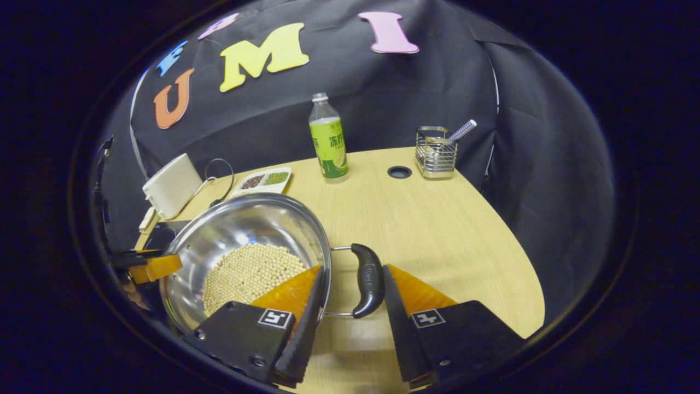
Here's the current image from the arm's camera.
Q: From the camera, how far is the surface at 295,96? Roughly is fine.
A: 48 centimeters
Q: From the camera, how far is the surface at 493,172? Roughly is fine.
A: 59 centimeters
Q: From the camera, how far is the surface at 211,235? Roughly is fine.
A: 23 centimeters
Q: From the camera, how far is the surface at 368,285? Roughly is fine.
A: 12 centimeters
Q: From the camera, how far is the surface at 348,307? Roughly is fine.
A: 16 centimeters
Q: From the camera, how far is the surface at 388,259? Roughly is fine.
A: 21 centimeters
